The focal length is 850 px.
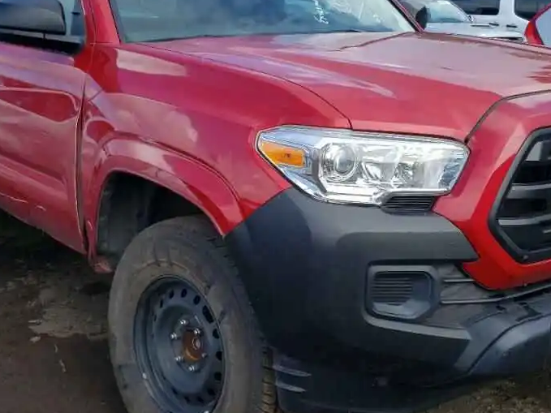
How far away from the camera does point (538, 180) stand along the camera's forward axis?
2513mm

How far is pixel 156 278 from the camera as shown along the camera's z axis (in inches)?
116

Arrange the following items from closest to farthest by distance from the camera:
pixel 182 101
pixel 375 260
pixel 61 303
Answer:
pixel 375 260 → pixel 182 101 → pixel 61 303

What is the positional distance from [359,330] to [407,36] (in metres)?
1.82

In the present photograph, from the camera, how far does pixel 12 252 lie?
5529 mm

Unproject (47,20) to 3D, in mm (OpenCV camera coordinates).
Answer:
(-877, -715, 3262)

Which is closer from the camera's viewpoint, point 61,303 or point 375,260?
point 375,260

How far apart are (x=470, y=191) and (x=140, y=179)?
50.2 inches

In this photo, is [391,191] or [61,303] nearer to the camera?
[391,191]

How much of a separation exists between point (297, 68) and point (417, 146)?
559 mm

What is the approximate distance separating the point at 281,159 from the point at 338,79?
37 centimetres

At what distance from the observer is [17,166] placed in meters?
3.88

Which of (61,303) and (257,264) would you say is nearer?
(257,264)

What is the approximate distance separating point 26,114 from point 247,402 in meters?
1.75

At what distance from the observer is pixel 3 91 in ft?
12.7

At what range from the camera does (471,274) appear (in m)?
2.43

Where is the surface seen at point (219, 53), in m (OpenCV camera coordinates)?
(-0.20, -0.54, 3.01)

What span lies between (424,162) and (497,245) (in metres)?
0.31

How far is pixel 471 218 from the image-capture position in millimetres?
2382

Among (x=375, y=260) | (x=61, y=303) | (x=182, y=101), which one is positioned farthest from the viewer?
(x=61, y=303)

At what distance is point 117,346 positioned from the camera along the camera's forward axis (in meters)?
3.19

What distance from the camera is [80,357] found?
12.9 feet

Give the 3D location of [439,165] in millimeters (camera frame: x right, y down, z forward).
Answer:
(463, -117, 2409)
